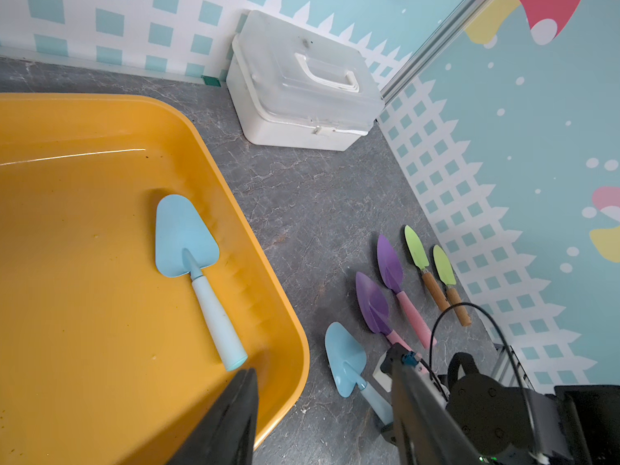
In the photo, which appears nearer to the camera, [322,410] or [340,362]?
[322,410]

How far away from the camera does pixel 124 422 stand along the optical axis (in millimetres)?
255

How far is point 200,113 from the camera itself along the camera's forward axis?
0.441m

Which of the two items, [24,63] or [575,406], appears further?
[24,63]

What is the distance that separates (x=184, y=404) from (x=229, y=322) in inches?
3.24

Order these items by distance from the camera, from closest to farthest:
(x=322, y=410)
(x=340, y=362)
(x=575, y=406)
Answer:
(x=575, y=406) < (x=322, y=410) < (x=340, y=362)

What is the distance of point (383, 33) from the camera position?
60.5 centimetres

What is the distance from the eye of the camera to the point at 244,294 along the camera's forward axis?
35.1 cm

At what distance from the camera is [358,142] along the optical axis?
2.222 feet

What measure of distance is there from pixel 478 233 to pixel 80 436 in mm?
807

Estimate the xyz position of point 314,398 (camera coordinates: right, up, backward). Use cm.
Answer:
(0.7, -20.5, -36.3)

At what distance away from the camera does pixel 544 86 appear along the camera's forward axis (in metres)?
0.559

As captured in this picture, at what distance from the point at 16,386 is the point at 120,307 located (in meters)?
0.083

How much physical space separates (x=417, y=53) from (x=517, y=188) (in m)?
0.410

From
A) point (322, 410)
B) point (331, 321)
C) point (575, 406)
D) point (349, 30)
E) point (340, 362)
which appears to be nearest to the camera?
point (575, 406)

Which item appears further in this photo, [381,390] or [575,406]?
[381,390]

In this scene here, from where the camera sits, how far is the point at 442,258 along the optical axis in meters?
0.669

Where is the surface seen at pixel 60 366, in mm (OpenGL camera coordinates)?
(-214, -108, -246)

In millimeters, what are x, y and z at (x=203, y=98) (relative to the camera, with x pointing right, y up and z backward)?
(-172, 205, -455)

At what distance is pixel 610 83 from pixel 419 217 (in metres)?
0.417

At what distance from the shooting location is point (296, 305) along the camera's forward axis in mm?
404

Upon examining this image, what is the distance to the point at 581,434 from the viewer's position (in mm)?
194

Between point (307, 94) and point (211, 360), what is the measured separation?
0.363 meters
